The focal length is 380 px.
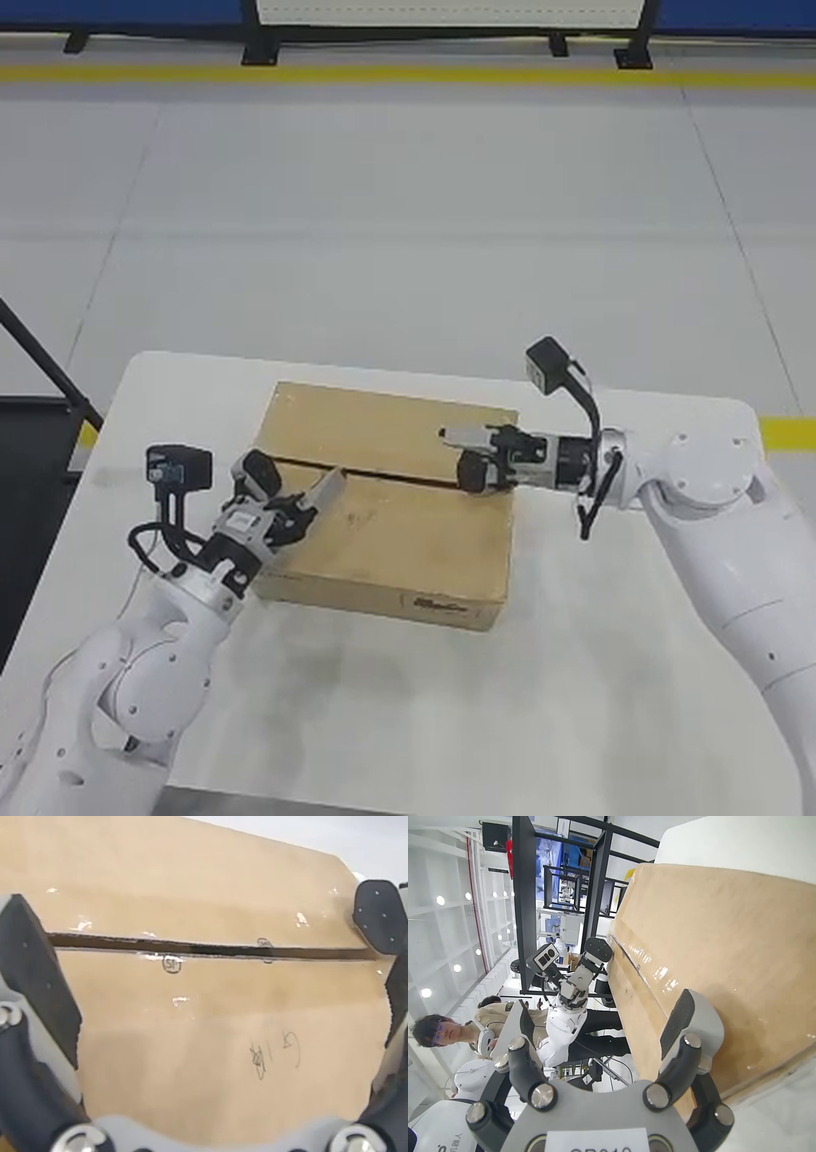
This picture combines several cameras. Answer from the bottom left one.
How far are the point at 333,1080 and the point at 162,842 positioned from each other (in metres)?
0.157

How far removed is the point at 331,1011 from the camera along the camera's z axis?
20.8 centimetres

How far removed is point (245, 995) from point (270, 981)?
0.068 feet

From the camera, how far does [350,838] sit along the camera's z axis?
2255 millimetres

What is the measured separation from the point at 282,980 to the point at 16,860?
0.139 metres

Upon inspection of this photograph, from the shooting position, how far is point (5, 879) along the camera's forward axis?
14.8 cm

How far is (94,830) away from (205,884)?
6.7 centimetres

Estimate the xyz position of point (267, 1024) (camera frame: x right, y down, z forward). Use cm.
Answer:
(3.0, 1.9, 18.3)

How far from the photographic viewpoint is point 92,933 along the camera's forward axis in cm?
15.6

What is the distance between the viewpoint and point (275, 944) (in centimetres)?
21.1

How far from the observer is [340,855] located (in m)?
2.070

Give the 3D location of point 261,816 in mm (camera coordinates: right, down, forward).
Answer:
(301, -859, 1831)

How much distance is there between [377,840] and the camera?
248.5cm

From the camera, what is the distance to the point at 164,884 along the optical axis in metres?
0.191

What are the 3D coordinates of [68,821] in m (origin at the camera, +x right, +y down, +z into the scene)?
(-0.069, -0.081, 0.180)

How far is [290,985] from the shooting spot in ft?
0.662
